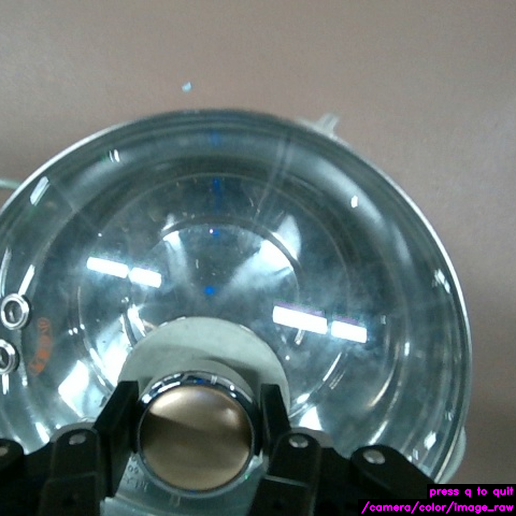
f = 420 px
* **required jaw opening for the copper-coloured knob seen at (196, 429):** 3.9 cm
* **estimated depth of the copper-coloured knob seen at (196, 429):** 14.1 cm
